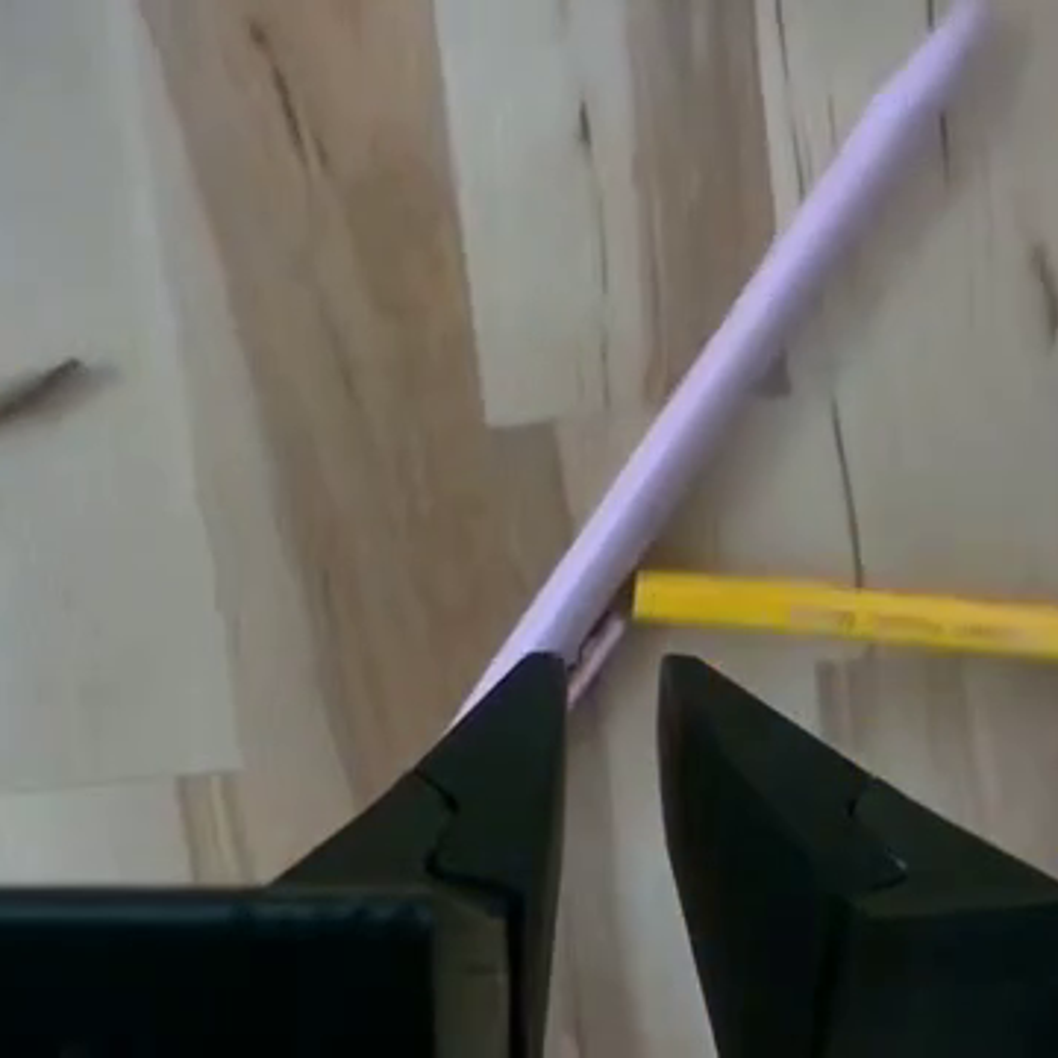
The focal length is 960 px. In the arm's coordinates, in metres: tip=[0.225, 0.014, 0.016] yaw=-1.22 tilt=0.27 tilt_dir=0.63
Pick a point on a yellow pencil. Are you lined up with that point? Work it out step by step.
Yellow pencil: pixel (803, 606)
Where the gripper would land: (624, 646)
Error right in the image: about 0.026 m
Error up in the image: about 0.005 m
Image right, in the arm's axes = (cos(yaw), sin(yaw)) = (cos(-1.22), sin(-1.22)) = (0.344, -0.939)
Image up, in the arm's axes = (-sin(yaw), cos(yaw)) = (0.939, 0.344)
Move = error right * image right + error up * image up = 0.026 * (0.344, -0.939) + 0.005 * (0.939, 0.344) = (0.014, -0.023) m
Target = tip + move = (0.225, 0.014) + (0.014, -0.023) = (0.239, -0.009) m
Length of the move = sqrt(0.014^2 + (-0.023)^2) = 0.027 m
Lined up (within 0.02 m)? 0.027 >= 0.02, so no
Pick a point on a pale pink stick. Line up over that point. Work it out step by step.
Pale pink stick: pixel (639, 501)
Where the gripper would land: (624, 646)
Error right in the image: about 0.003 m
Error up in the image: about 0.021 m
Image right, in the arm's axes = (cos(yaw), sin(yaw)) = (cos(-1.22), sin(-1.22)) = (0.344, -0.939)
Image up, in the arm's axes = (-sin(yaw), cos(yaw)) = (0.939, 0.344)
Move = error right * image right + error up * image up = 0.003 * (0.344, -0.939) + 0.021 * (0.939, 0.344) = (0.021, 0.004) m
Target = tip + move = (0.225, 0.014) + (0.021, 0.004) = (0.246, 0.018) m
Length of the move = sqrt(0.021^2 + 0.004^2) = 0.021 m
Lined up before the move (within 0.02 m)? 0.021 >= 0.02, so no
